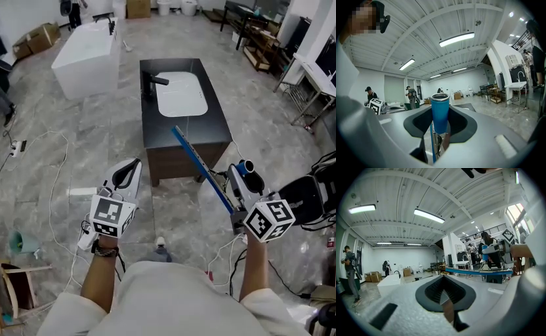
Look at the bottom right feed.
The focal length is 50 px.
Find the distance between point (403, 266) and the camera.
390.9 centimeters from the camera.
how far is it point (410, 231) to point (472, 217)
About 358.7 centimeters.
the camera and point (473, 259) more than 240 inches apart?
nope
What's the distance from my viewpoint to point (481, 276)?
Around 188.0 centimeters.
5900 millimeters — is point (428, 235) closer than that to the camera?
yep
